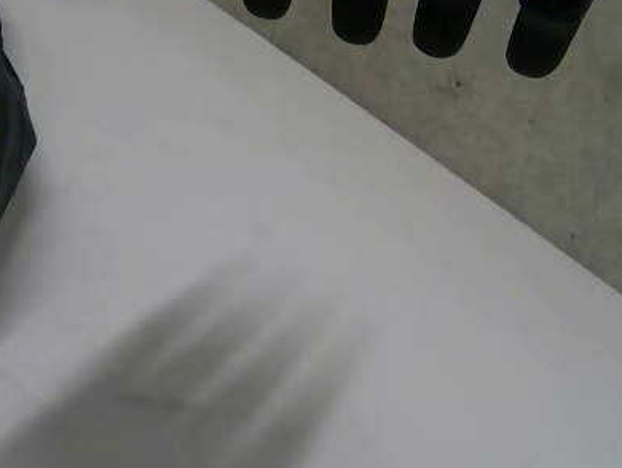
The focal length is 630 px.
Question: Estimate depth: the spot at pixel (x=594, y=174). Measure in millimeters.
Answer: 647 millimeters

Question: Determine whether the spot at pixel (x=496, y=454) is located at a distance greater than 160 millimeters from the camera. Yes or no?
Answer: yes

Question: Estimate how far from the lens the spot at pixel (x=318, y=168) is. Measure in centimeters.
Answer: 51 centimeters

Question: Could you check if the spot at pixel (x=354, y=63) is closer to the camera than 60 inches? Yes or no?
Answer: yes

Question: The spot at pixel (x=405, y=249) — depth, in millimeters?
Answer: 477 millimeters

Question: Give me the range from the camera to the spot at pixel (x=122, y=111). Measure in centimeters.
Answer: 42 centimeters

